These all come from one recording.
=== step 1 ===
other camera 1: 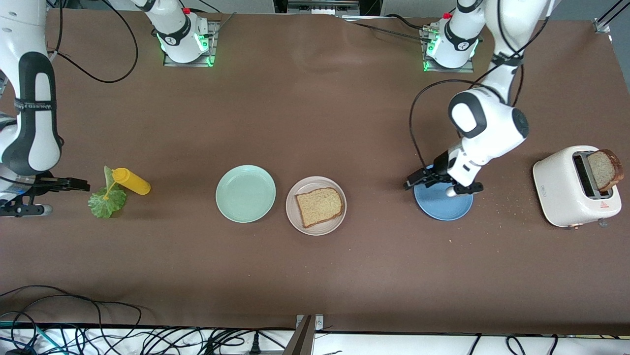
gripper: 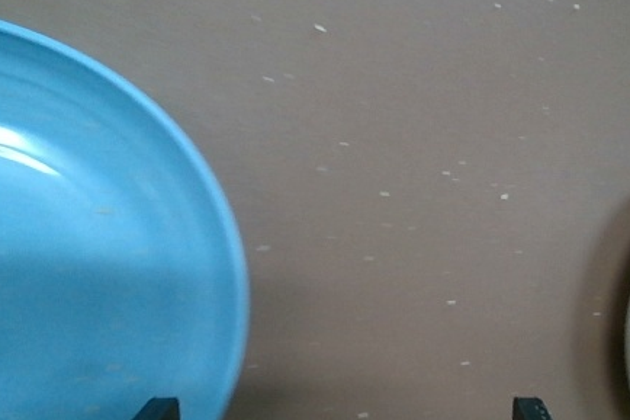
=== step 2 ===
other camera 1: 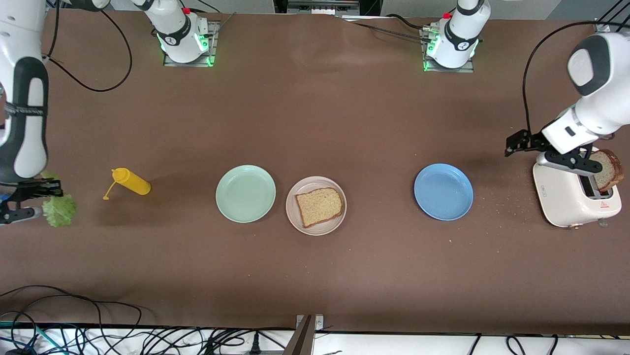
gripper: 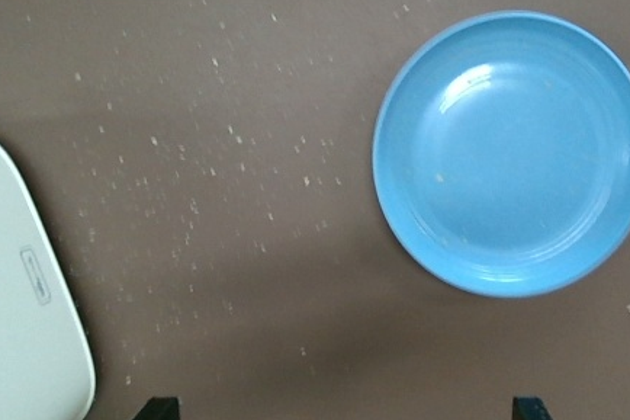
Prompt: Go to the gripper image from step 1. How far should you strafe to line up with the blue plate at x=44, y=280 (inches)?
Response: 4.4 inches left.

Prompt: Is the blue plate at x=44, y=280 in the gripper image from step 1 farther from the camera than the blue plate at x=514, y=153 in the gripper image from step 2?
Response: No.

